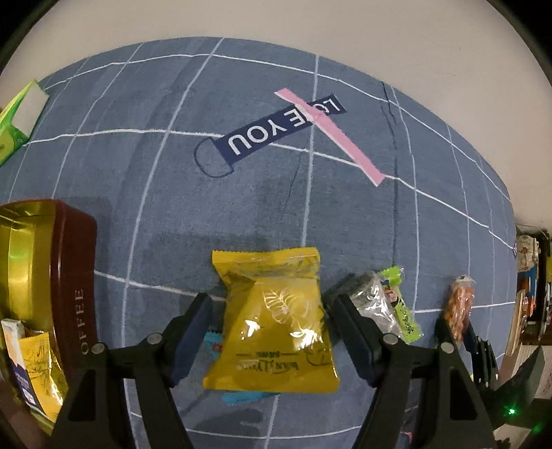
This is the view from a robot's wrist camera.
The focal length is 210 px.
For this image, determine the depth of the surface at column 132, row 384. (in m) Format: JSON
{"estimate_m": 0.114}
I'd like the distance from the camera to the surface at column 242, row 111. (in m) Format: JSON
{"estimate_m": 0.164}
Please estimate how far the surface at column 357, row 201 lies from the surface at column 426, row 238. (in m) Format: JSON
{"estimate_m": 0.095}
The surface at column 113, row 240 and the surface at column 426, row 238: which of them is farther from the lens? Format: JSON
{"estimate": "surface at column 426, row 238"}
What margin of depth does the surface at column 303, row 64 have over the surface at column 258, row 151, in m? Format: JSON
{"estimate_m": 0.029}
